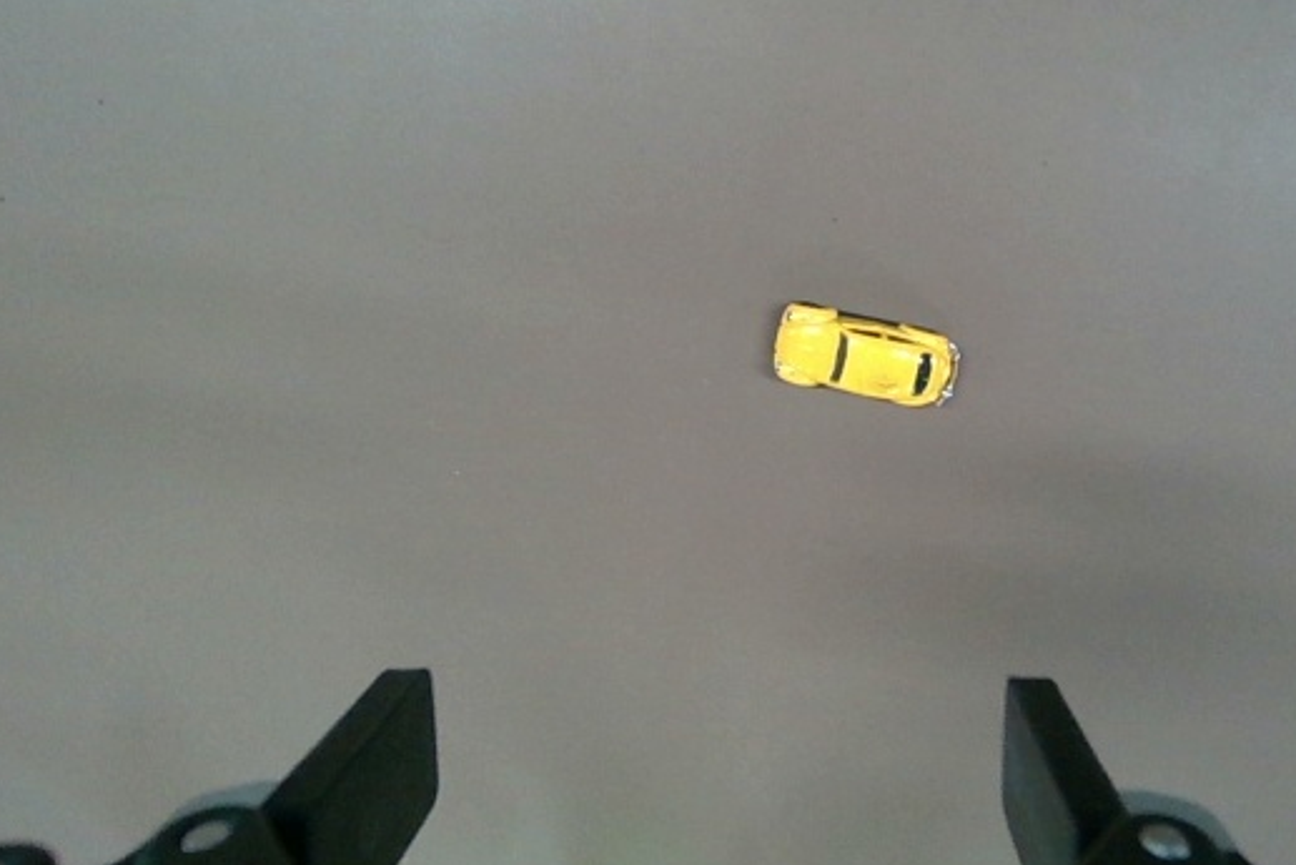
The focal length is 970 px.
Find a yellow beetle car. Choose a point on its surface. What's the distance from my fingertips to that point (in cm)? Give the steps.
Where the fingertips would meet: at (729, 695), depth ~ 16.4 cm
Yellow beetle car: at (866, 354), depth ~ 56.1 cm
Ahead = object depth - fingertip depth = 56.1 - 16.4 = 39.7 cm
Right of the fingertips ~ 5.3 cm
Down from the fingertips ~ -5.3 cm
Total distance = sqrt(ahead**2 + right**2 + down**2) = sqrt(39.7**2 + 5.3**2 + (-5.3)**2) = 40.4 cm
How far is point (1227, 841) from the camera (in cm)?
65.8
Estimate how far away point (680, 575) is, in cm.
62.6
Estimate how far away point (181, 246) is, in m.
0.587
